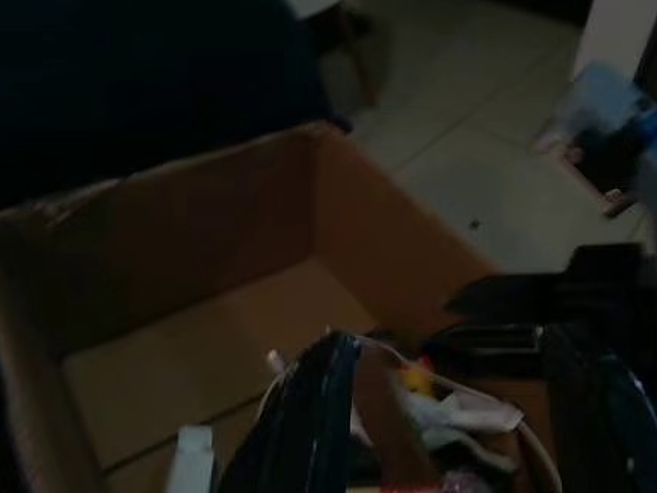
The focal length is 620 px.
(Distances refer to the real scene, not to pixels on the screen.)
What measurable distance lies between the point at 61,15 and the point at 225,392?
12.90 inches

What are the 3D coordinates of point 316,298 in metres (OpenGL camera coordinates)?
(-0.011, -0.053, -0.637)

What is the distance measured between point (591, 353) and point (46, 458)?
0.312m

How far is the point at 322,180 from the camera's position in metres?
0.615

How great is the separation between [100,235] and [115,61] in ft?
0.456

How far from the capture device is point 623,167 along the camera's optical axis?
0.631 feet

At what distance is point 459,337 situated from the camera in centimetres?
27.8

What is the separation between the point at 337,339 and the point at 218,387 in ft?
1.564

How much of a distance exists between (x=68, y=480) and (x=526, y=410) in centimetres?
30.7

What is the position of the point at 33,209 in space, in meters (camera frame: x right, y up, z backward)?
(-0.217, 0.027, -0.482)

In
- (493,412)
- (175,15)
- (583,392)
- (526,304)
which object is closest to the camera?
(583,392)

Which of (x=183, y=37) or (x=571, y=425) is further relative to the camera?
(x=183, y=37)

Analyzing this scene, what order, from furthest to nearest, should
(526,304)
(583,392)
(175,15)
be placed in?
(175,15) > (526,304) > (583,392)

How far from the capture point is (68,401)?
527mm

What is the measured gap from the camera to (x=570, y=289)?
0.248 metres

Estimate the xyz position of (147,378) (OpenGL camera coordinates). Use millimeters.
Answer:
(-159, -117, -566)

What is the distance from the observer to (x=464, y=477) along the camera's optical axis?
1.345 ft

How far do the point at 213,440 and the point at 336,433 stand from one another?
1.512 feet

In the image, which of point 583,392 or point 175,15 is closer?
point 583,392

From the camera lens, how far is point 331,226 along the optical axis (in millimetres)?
631

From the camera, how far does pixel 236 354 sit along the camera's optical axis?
1.917ft

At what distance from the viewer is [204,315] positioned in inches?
24.46

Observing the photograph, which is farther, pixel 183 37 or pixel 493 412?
pixel 183 37
